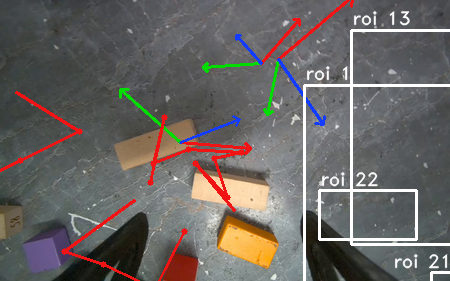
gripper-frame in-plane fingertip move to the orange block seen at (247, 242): right by 0.025 m, down by 0.076 m
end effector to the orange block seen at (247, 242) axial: 0.035 m
